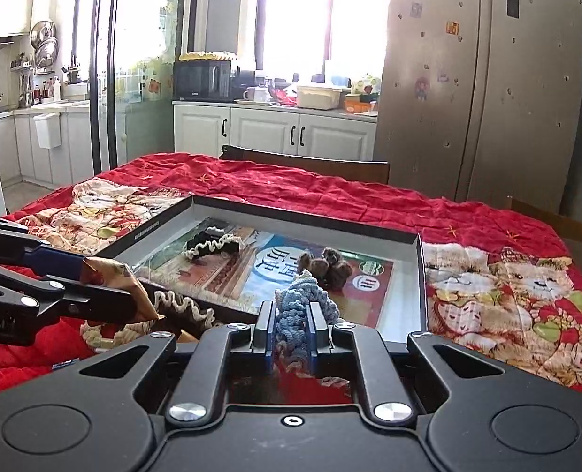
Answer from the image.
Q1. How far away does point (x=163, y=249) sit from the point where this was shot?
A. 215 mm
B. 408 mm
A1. B. 408 mm

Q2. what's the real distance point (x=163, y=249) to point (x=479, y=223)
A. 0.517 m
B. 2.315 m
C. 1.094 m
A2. A. 0.517 m

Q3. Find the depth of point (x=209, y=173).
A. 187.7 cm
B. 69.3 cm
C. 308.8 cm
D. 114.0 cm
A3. B. 69.3 cm

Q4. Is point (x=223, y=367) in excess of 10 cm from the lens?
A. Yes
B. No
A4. B. No

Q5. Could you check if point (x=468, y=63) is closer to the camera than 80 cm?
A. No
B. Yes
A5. A. No

